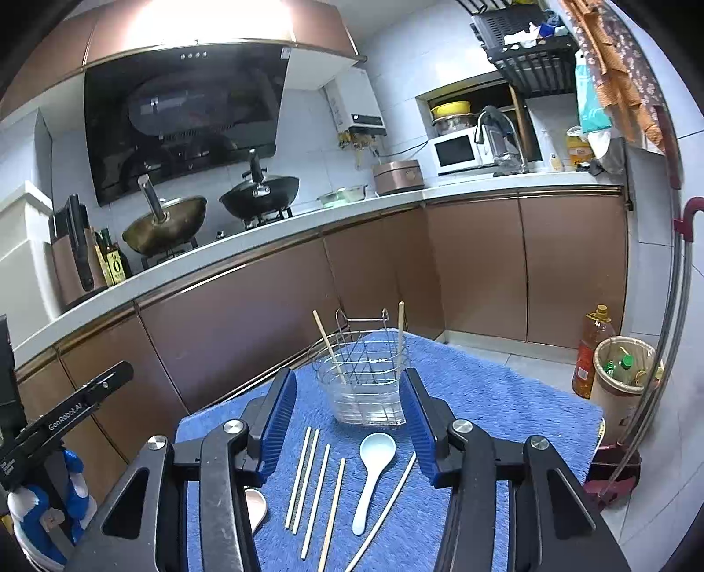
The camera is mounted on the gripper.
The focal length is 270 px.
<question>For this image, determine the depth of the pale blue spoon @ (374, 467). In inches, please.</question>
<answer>The range from the camera to the pale blue spoon @ (374, 467) is 12.3 in.</answer>
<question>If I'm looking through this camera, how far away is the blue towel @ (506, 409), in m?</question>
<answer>The blue towel @ (506, 409) sits 0.337 m from the camera.</answer>
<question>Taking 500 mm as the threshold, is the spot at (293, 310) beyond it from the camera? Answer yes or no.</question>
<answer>yes</answer>
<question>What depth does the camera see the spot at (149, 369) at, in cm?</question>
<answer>In camera coordinates, the spot at (149, 369) has a depth of 50.6 cm.</answer>
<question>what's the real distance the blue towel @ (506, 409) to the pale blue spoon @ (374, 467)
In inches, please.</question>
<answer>The segment joining the blue towel @ (506, 409) and the pale blue spoon @ (374, 467) has a length of 8.4 in.</answer>
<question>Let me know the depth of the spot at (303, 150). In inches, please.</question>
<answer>Along the camera's viewing axis, the spot at (303, 150) is 52.3 in out.</answer>
